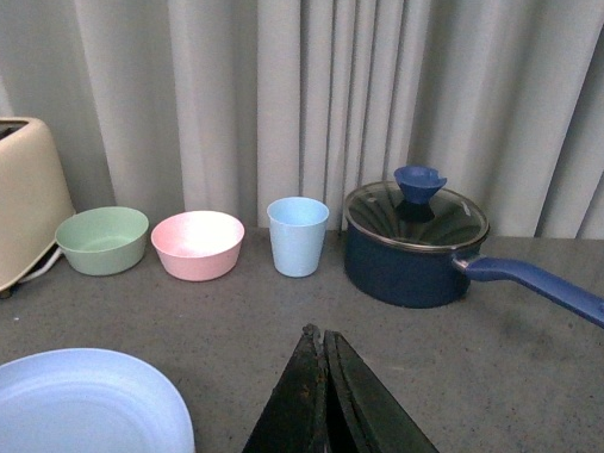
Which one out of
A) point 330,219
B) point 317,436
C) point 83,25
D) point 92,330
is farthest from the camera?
point 330,219

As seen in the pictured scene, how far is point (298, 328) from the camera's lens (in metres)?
0.52

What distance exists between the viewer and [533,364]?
484 mm

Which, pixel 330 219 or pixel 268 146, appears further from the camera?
pixel 330 219

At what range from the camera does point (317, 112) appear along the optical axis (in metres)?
0.61

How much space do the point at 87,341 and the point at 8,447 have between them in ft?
0.46

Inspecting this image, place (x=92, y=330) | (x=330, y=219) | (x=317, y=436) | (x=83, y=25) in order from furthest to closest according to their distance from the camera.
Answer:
(x=330, y=219)
(x=83, y=25)
(x=92, y=330)
(x=317, y=436)

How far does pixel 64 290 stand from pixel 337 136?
15.46 inches

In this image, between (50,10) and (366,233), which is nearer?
(366,233)

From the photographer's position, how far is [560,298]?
432 mm

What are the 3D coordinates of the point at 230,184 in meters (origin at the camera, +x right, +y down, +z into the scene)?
(-0.104, -0.061, 0.686)

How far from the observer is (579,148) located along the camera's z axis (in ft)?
2.15

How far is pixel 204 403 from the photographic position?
41.8 centimetres

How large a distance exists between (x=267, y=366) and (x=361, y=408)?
405mm

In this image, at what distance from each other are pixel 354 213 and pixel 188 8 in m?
0.31

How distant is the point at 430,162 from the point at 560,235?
22.8 centimetres

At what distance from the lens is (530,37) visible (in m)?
0.60

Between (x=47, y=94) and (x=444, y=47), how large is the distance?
0.53m

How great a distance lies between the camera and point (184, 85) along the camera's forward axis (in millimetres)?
598

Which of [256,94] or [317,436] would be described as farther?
[256,94]

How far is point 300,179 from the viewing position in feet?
2.23

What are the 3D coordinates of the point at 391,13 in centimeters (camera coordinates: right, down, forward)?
(10.1, -24.1, 55.1)

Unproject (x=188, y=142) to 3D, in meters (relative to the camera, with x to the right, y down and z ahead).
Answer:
(-0.155, -0.114, 0.641)
